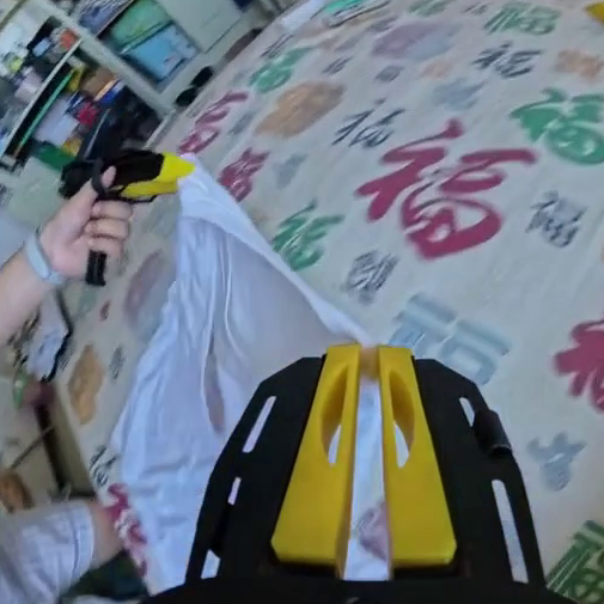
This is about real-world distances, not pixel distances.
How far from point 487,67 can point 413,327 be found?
507 mm

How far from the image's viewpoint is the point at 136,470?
573 mm

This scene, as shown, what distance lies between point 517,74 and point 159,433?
89.0cm

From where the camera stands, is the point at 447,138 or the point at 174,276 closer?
the point at 447,138

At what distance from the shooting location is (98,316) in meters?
0.81

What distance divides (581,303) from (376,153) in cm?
37.5

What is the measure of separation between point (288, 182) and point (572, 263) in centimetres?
45.9

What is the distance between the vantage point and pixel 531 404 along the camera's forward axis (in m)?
0.29

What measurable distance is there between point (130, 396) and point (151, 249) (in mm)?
325

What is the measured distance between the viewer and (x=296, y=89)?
0.70 meters

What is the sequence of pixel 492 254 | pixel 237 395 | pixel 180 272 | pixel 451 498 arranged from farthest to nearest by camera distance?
pixel 180 272 → pixel 237 395 → pixel 492 254 → pixel 451 498

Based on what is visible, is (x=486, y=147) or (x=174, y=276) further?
(x=174, y=276)

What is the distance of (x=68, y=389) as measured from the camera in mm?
810

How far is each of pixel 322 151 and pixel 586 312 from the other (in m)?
0.48

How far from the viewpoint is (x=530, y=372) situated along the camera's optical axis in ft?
1.00

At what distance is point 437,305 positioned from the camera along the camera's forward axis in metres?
0.38

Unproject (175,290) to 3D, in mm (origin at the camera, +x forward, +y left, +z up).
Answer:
(645, 246, 27)

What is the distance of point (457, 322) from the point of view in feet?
1.19

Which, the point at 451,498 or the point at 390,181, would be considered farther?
the point at 390,181

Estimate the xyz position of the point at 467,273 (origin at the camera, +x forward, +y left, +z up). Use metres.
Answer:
(0.377, -0.197, 0.040)

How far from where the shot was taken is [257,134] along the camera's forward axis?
0.69 metres

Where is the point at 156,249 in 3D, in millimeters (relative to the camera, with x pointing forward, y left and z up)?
(743, 331, 123)

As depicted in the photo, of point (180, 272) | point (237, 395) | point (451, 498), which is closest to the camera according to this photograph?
point (451, 498)
